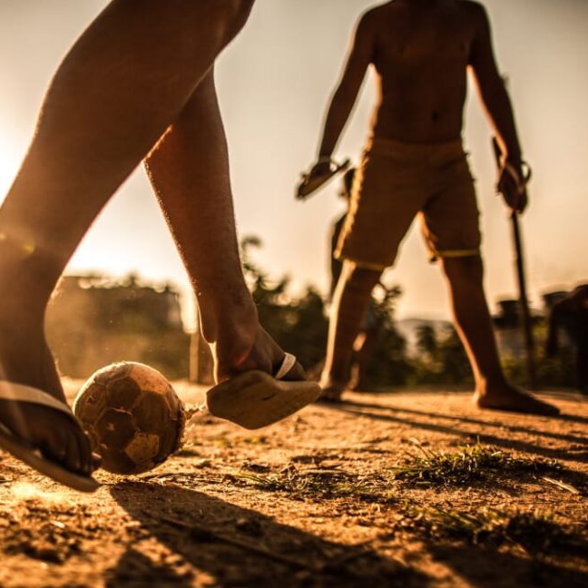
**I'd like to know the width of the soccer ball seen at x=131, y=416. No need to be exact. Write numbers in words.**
one hundred forty-two millimetres

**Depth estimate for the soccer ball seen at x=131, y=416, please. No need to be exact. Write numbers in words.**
eight hundred sixty-six millimetres

